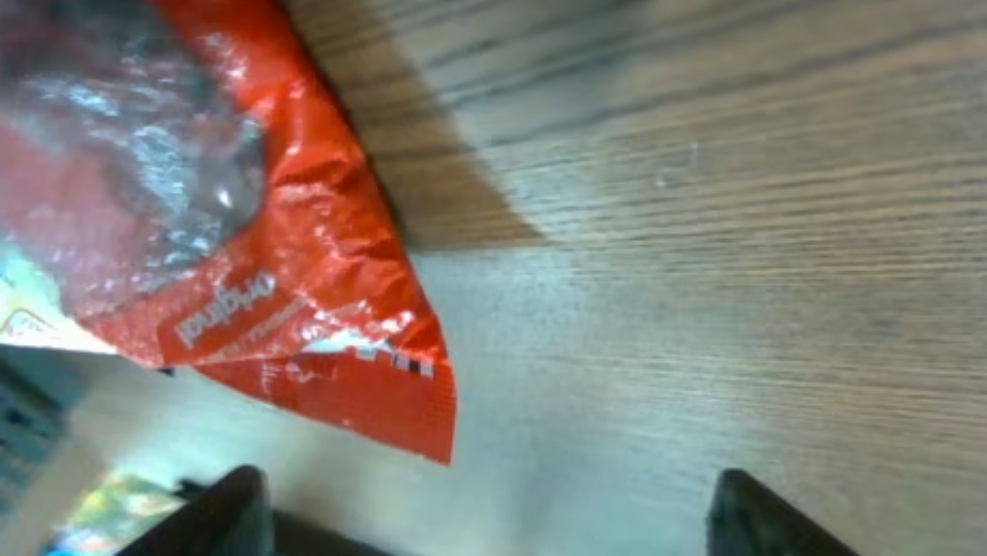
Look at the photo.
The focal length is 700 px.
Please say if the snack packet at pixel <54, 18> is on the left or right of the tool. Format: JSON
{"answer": "left"}
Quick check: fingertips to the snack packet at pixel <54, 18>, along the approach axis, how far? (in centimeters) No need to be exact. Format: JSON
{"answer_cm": 6}
